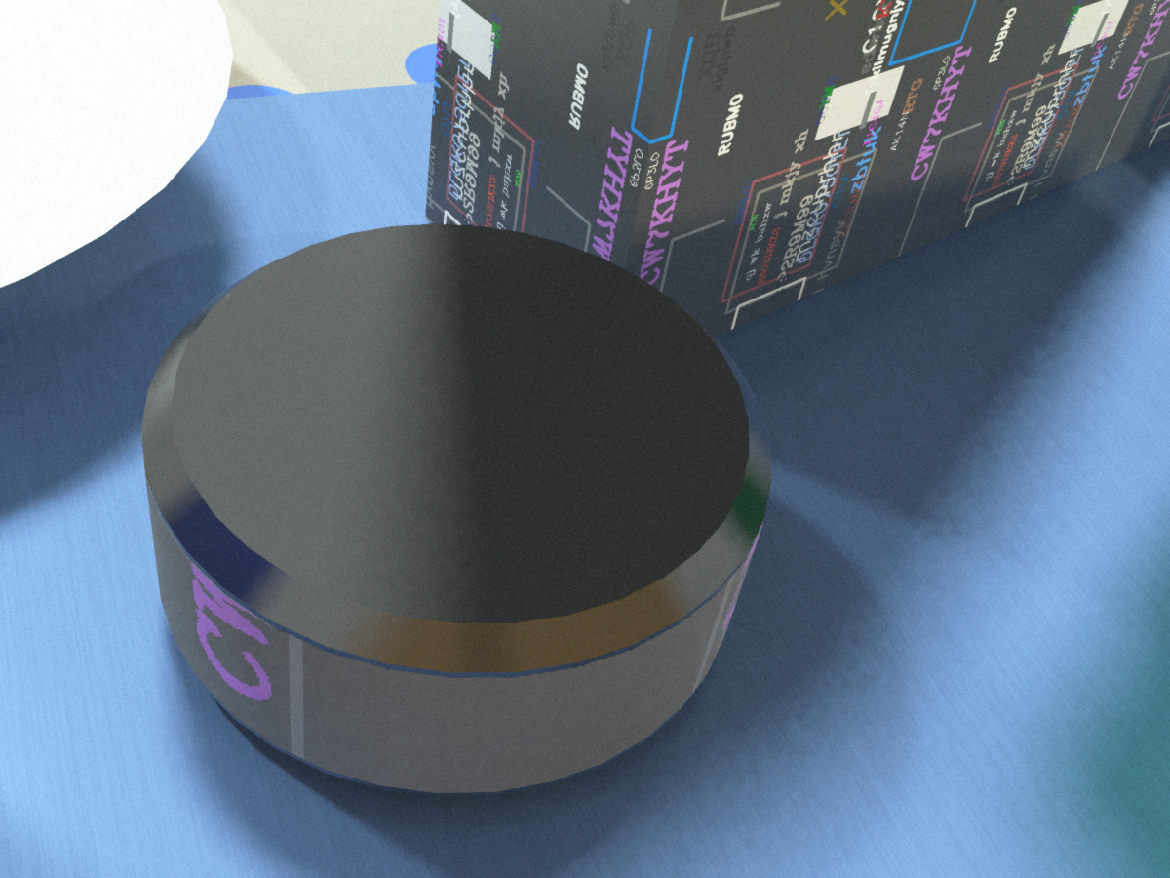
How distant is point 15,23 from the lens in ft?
0.94

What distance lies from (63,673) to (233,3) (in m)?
0.19

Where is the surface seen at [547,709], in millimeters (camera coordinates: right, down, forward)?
(-5, 33, 166)

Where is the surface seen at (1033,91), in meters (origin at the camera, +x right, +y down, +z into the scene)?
(0.089, -0.069, 0.273)

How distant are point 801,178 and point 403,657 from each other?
0.12 meters

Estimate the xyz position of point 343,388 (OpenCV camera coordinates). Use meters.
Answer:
(-0.032, -0.007, 0.182)

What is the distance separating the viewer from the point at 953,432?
9.69 inches

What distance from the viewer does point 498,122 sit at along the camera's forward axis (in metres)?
0.24

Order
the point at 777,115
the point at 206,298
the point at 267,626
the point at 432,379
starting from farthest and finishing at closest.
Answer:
the point at 206,298, the point at 777,115, the point at 432,379, the point at 267,626

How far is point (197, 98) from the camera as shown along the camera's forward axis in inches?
9.76

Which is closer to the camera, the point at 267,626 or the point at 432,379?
the point at 267,626

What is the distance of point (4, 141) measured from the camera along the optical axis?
26.2 centimetres

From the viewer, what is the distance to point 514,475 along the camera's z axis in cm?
17.5

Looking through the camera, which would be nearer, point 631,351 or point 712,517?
point 712,517

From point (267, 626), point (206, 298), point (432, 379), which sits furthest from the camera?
point (206, 298)

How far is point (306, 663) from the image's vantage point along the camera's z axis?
0.529ft

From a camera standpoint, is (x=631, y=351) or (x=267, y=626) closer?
(x=267, y=626)

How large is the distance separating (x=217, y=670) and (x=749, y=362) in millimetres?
118

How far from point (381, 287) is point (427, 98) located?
116 millimetres

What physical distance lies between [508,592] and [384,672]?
17 mm

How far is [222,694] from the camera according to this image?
178 millimetres

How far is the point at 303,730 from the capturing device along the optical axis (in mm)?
171

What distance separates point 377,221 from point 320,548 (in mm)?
119
